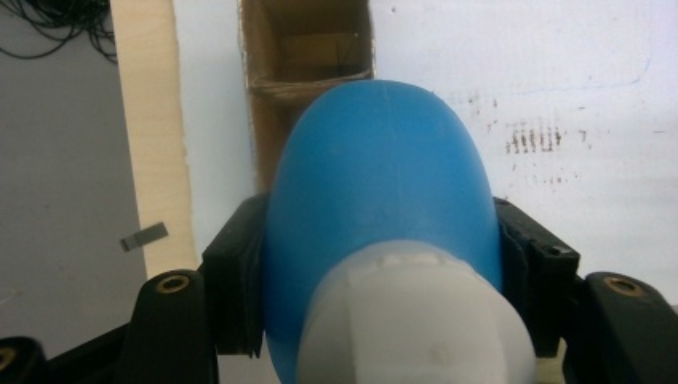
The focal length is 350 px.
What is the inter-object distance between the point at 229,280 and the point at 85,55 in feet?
4.57

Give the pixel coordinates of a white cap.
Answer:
(416, 320)

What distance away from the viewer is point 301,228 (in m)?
0.07

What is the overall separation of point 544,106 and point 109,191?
1.25 meters

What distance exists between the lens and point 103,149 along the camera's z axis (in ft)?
3.72

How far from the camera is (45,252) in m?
1.17

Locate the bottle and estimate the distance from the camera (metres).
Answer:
(379,183), 0.071 metres

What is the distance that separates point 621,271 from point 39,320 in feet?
5.39

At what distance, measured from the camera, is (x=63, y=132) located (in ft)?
3.72

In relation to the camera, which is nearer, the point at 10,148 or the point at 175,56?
the point at 175,56

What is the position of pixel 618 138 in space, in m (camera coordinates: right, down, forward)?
(0.364, -0.071, 0.449)

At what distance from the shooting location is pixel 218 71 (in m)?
0.45

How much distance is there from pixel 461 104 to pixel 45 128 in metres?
1.32

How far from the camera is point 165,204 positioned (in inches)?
18.79

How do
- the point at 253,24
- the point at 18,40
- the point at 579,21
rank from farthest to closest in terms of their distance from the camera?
the point at 18,40 → the point at 579,21 → the point at 253,24

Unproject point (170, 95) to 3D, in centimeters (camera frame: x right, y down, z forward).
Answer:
(-22.4, -12.9, 45.8)

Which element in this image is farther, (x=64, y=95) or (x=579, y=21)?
(x=64, y=95)

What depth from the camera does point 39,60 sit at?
111.4 cm

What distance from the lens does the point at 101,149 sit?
3.719 ft
